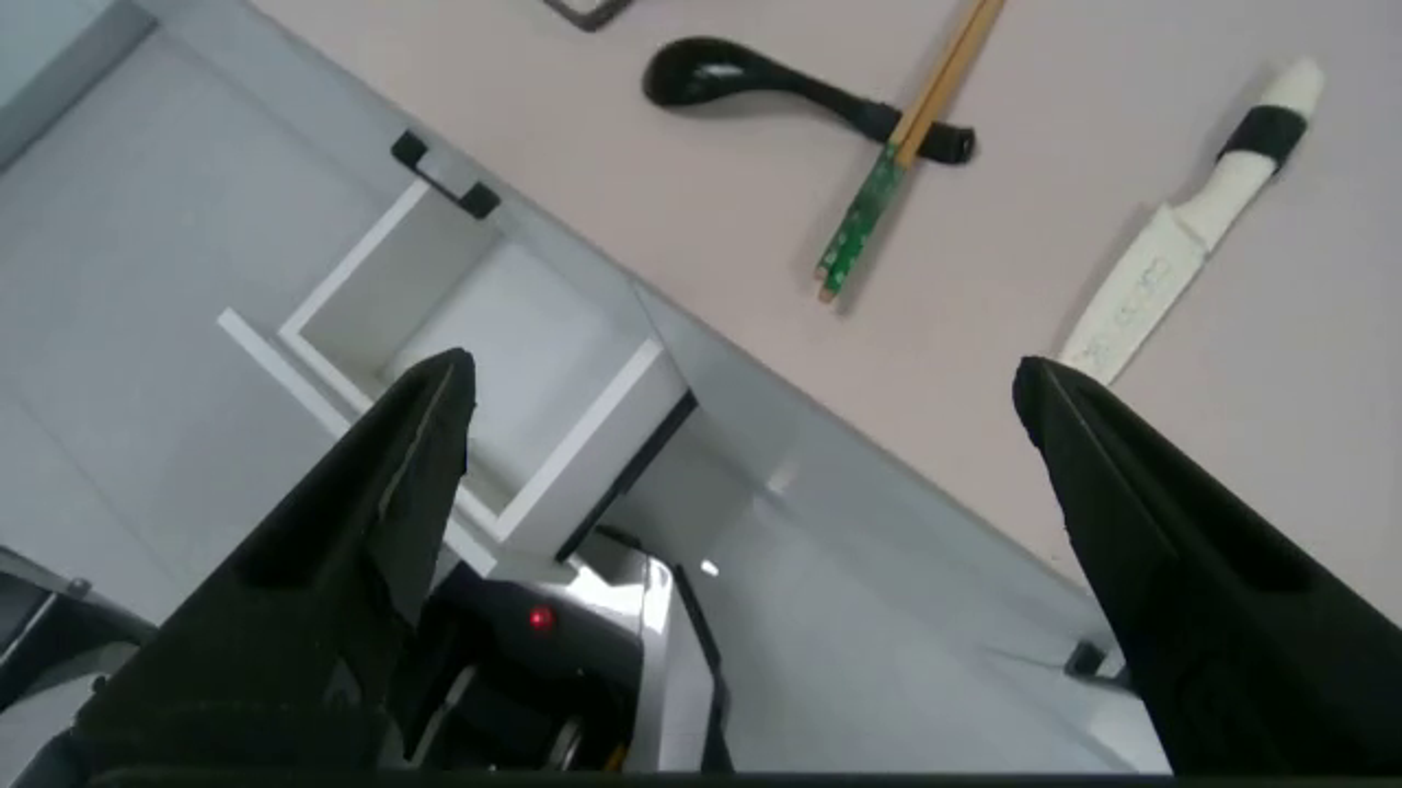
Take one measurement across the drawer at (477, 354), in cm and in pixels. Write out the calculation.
True span ≈ 33.9 cm
Opposite edges: (359, 243), (616, 484)
Apparent span = √((616 - 359)² + (484 - 243)²) = 352 px
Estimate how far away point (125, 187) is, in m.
1.47
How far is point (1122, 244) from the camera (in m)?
0.35
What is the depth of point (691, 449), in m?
1.13
